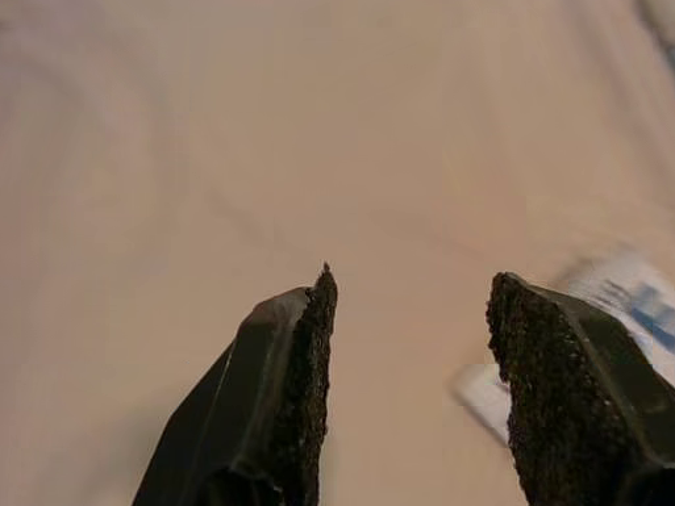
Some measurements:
<question>Please verify whether the lens is less than 430 millimetres from the packet at (667, 330).</question>
<answer>yep</answer>
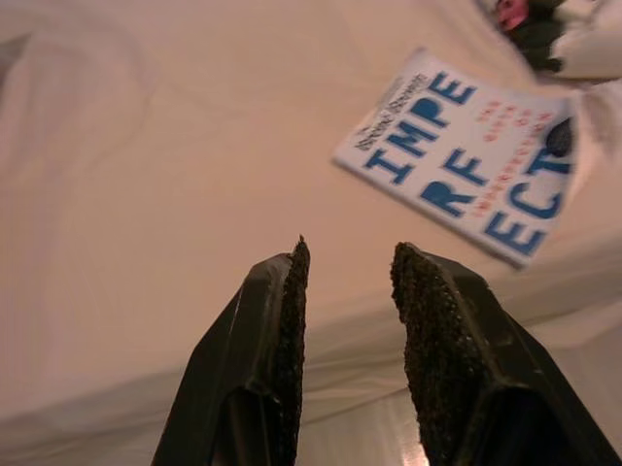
<question>Please verify whether the lens is less than 200 millimetres from the book at (466, 156).</question>
<answer>nope</answer>
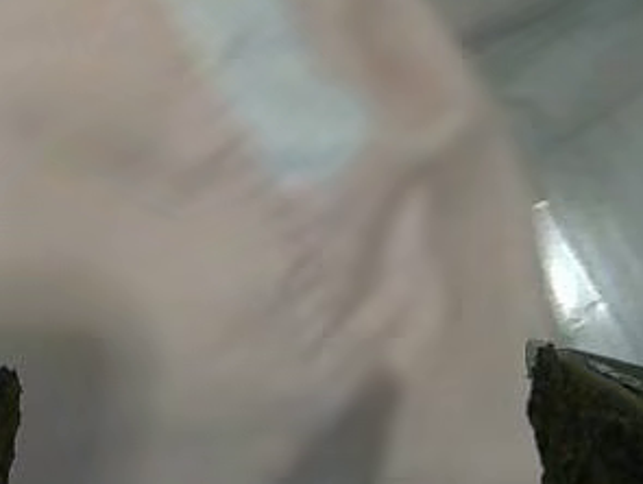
<question>Please verify whether the lens is less than 47 millimetres from the pillow at (29, 214).</question>
<answer>nope</answer>
